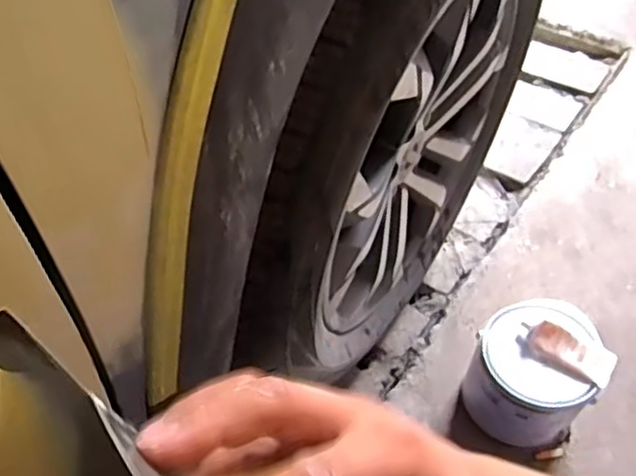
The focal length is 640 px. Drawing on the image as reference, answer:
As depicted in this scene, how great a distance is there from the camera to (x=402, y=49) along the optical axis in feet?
1.901

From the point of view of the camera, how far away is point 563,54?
61.14 inches

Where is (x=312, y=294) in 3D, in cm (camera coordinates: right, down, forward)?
(-0.8, 5.9, 66.4)

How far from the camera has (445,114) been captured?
91.5 cm

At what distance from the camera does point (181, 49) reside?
1.050ft

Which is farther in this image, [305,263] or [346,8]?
[305,263]

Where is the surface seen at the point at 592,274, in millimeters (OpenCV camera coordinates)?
(468, 65, 1183)

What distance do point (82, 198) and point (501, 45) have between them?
775mm

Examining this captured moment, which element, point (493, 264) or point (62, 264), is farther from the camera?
point (493, 264)

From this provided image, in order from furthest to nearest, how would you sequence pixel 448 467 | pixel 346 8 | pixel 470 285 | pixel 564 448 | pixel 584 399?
1. pixel 470 285
2. pixel 564 448
3. pixel 584 399
4. pixel 346 8
5. pixel 448 467

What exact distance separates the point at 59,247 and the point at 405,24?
14.87 inches

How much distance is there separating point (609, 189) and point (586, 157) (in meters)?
0.085

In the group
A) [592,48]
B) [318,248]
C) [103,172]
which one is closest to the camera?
[103,172]

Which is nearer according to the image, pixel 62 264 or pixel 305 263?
pixel 62 264

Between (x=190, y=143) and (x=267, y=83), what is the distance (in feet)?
0.197

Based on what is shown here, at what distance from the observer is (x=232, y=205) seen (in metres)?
0.412

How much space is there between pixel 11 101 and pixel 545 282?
105.6 cm

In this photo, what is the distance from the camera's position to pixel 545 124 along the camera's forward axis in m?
1.414

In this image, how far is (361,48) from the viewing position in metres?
0.550

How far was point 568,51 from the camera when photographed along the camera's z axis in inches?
61.19

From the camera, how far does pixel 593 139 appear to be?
1385 millimetres

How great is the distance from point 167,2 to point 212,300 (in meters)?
0.231

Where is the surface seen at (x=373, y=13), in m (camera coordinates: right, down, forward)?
(0.043, -0.184, 0.545)
